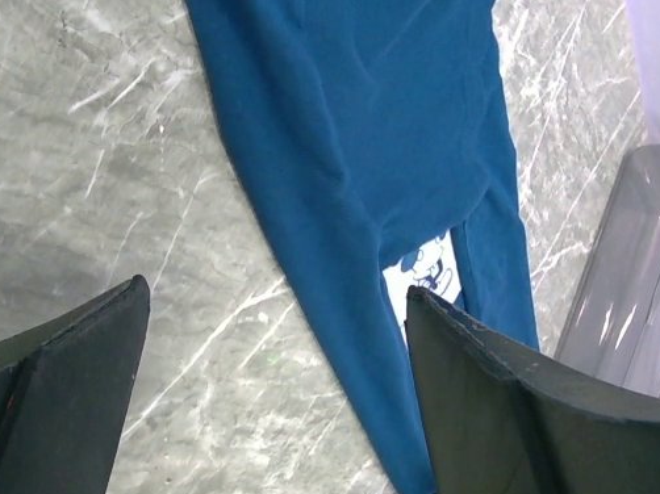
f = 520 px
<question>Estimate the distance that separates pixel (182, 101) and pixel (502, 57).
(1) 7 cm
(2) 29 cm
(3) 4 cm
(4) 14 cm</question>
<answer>2</answer>
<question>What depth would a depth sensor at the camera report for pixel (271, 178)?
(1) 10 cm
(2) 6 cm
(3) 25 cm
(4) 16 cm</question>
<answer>3</answer>
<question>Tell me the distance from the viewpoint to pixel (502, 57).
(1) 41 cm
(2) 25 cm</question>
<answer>1</answer>
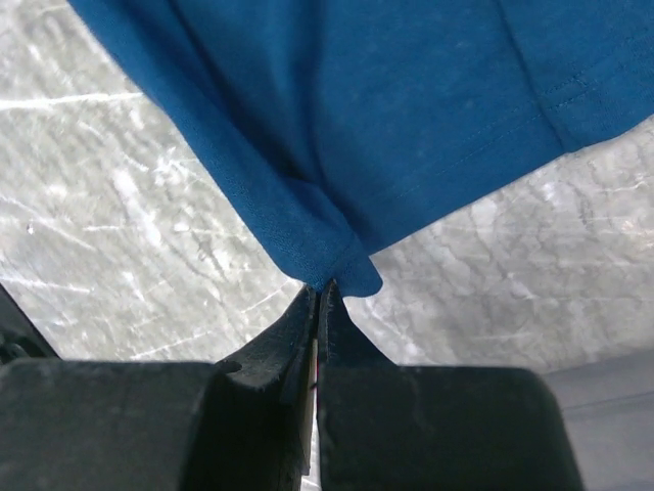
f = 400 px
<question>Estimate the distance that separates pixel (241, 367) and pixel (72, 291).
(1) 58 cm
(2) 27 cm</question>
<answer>2</answer>
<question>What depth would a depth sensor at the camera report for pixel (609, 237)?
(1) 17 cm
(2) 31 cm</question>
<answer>1</answer>
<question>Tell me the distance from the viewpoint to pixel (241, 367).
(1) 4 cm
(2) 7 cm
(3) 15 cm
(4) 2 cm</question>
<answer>2</answer>
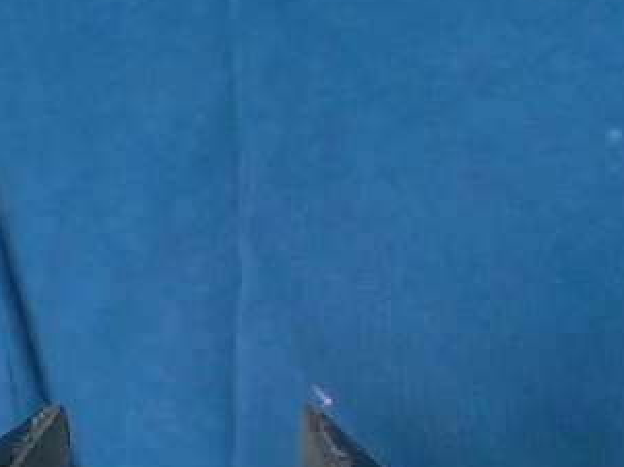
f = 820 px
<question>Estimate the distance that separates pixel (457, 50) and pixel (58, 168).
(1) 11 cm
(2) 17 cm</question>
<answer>1</answer>
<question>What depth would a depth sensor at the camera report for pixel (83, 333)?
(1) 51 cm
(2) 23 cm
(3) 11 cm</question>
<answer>2</answer>
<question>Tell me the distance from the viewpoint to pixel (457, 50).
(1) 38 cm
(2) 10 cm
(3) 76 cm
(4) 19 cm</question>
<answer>4</answer>
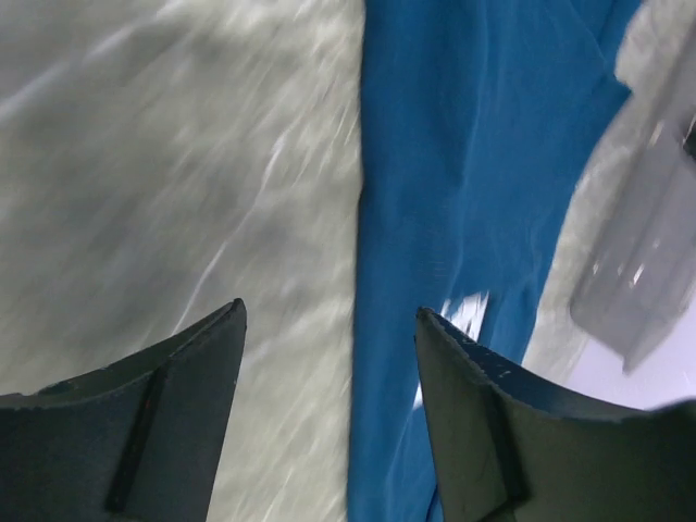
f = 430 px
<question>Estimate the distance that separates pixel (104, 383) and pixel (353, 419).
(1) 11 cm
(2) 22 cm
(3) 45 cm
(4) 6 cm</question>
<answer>2</answer>
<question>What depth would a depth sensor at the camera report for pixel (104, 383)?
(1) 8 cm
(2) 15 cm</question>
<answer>1</answer>
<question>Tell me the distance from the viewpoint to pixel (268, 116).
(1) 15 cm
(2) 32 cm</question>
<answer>1</answer>
